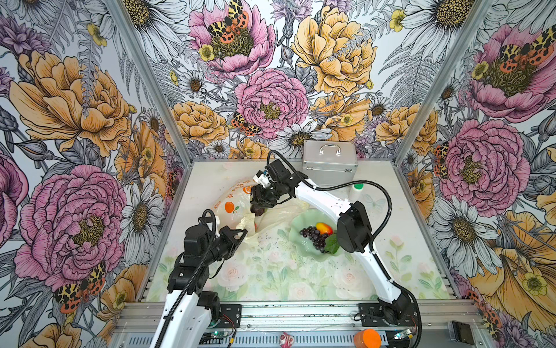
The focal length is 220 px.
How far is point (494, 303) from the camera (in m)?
0.709
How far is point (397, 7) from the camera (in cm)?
76.6
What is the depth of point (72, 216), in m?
0.588
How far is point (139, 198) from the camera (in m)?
0.867
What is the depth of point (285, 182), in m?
0.737
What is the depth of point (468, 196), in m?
0.812
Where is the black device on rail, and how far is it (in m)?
(459, 331), 0.705 m
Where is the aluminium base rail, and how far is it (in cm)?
(263, 324), 74.2 cm
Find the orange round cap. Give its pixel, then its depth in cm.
(363, 338), 62.7 cm
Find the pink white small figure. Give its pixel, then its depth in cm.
(286, 340), 66.7 cm
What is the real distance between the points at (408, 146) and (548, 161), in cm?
63.2
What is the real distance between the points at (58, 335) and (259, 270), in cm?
55.9
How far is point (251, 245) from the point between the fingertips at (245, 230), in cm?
5.5
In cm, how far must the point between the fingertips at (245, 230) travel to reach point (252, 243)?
5.5
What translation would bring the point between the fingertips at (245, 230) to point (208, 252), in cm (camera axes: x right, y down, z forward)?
-8.1, 3.0, -14.1
